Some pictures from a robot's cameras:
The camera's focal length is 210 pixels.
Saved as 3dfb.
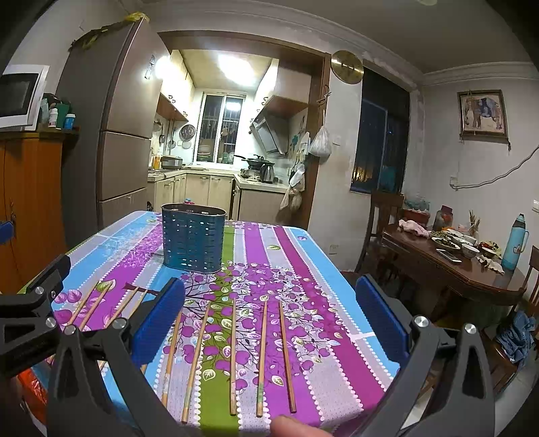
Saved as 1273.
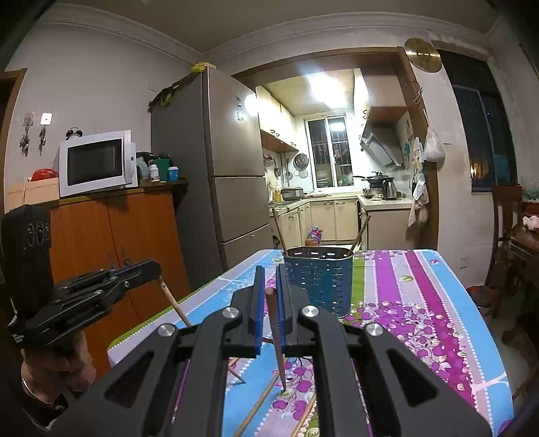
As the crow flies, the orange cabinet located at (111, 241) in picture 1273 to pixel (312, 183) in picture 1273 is 3.37 m.
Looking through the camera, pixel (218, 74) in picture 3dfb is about 2.49 m away.
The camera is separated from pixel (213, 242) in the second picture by 1.12 m.
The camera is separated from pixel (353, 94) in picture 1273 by 2.51 m.
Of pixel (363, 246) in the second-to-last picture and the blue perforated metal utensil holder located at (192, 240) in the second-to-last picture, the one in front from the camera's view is the blue perforated metal utensil holder located at (192, 240) in the second-to-last picture.
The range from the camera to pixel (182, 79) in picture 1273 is 1.03 m.
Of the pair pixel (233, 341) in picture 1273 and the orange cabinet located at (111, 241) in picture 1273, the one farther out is the orange cabinet located at (111, 241) in picture 1273.
